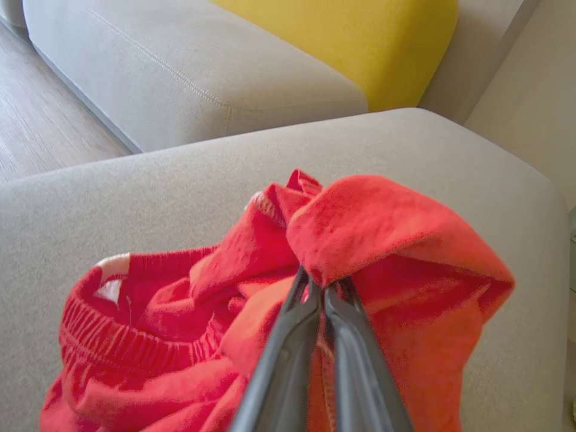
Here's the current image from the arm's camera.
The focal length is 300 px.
(1) what is distance between the spot at pixel (151, 198) and the seat at (57, 228)
Solution: ~6.8 cm
(2) What's the distance to the seat at (57, 228) from the camera position?
Solution: ~23.3 cm
(3) How far is the spot at pixel (141, 198) to the spot at pixel (9, 283)?
Solution: ~10.3 cm
(4) Quick one: depth of the spot at pixel (502, 219)?
Solution: ~39.9 cm
(5) how far away is the spot at pixel (80, 254) from the camera in this shot
Solution: ~21.8 cm
(6) How far is the spot at pixel (9, 283) from where the picture was taken?
Solution: ~20.1 cm
(7) Can you tell if the spot at pixel (151, 198) is more than 60 cm away from the camera? (Y/N)
Solution: N
